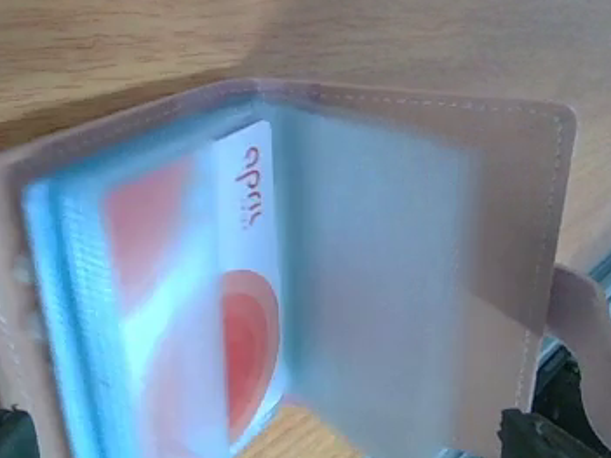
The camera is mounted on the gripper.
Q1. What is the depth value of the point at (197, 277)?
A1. 15.5 cm

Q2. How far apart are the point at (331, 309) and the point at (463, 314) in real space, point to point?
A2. 3.6 cm

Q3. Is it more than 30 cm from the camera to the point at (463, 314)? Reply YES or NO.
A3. NO

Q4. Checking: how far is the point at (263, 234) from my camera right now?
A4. 17.3 cm

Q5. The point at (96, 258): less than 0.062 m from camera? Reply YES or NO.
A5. NO

